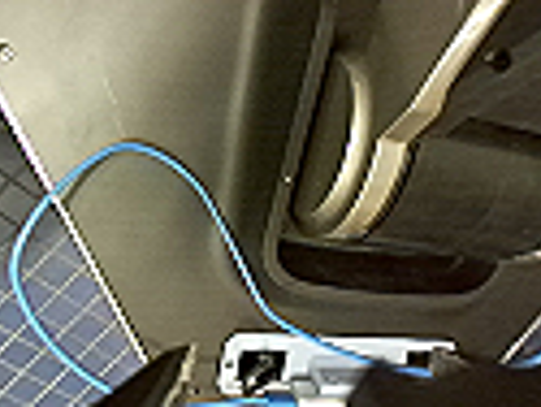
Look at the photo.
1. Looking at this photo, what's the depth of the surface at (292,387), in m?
0.314 metres
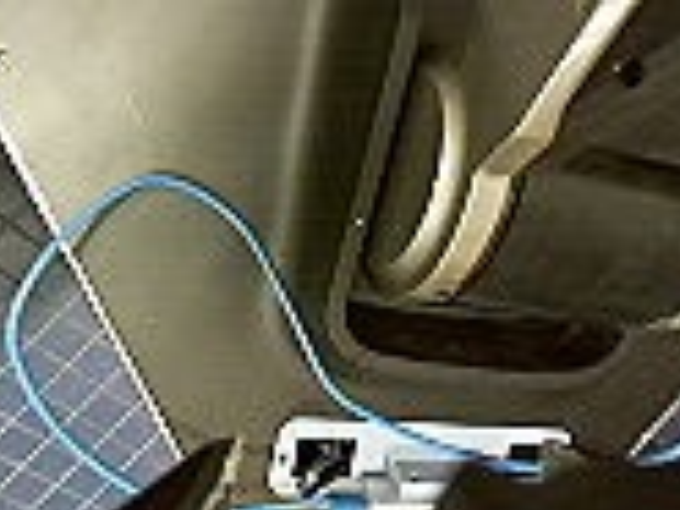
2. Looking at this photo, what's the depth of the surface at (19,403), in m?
0.586 metres
